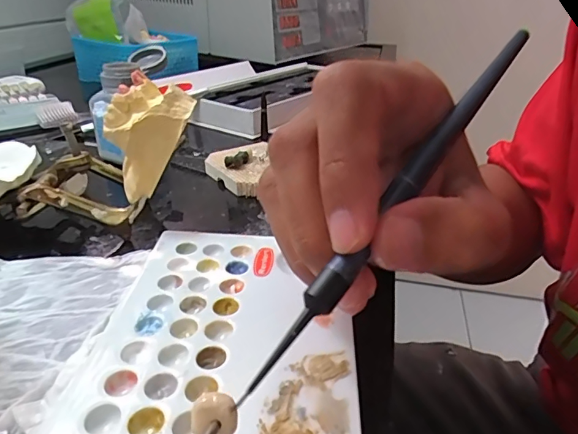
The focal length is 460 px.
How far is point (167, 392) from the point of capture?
15.3 centimetres

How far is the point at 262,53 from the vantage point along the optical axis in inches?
32.60

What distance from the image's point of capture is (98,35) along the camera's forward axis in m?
0.602

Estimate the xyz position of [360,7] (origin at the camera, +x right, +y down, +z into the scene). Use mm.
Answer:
(133, -392, 853)

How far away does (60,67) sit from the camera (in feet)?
2.572

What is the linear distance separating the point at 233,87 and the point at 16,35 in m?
0.534

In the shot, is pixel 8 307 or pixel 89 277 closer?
pixel 8 307

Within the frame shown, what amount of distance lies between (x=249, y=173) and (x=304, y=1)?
20.29 inches

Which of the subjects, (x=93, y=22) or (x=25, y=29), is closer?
(x=93, y=22)

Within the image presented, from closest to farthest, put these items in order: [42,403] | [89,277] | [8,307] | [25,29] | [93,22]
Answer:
1. [42,403]
2. [8,307]
3. [89,277]
4. [93,22]
5. [25,29]

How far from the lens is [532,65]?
1.053 meters

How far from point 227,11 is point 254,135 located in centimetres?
43.8

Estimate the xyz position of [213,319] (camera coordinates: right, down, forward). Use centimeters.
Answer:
(-2.9, 4.0, 17.8)

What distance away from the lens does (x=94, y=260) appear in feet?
0.745

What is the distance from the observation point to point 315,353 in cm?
16.4

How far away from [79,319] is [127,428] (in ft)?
0.233

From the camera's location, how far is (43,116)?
406 millimetres

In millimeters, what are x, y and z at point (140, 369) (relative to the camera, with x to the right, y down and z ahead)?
(-50, 52, 155)

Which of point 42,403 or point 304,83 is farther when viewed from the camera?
point 304,83

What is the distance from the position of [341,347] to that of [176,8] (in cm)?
72.1

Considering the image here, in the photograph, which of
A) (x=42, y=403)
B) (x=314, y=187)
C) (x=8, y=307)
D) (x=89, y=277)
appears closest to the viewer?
(x=314, y=187)

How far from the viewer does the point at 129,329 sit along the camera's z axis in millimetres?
173
